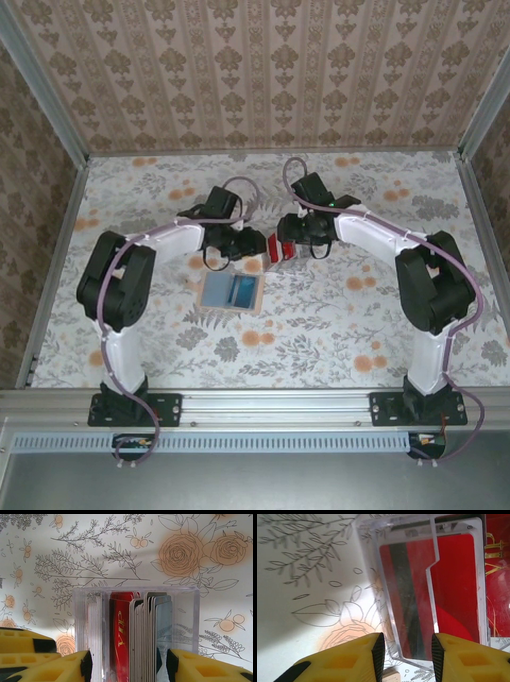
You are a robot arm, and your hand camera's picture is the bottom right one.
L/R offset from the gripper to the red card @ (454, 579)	2.5 cm to the right
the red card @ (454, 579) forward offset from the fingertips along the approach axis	2.0 cm
